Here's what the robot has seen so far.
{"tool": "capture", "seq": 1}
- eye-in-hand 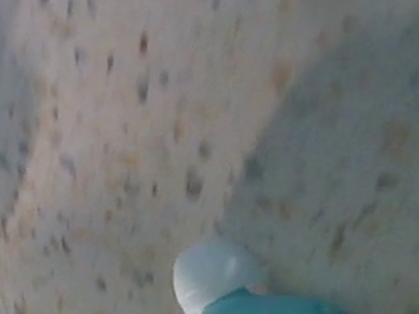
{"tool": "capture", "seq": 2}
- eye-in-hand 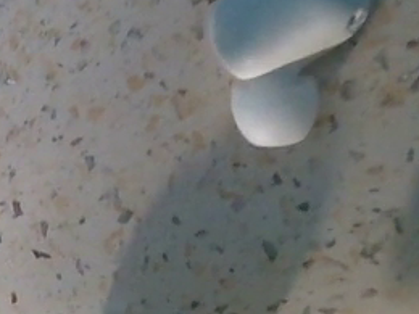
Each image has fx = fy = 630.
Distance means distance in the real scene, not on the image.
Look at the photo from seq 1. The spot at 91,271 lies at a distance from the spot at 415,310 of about 0.052 m.
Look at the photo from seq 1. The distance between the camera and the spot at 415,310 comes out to 0.084 m.
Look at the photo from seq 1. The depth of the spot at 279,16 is 0.086 m.
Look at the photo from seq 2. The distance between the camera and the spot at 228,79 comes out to 0.100 m.
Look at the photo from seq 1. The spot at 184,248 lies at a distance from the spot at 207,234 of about 0.005 m.
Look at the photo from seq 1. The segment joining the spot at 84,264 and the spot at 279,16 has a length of 0.052 m.
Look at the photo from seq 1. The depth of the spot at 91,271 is 0.106 m.
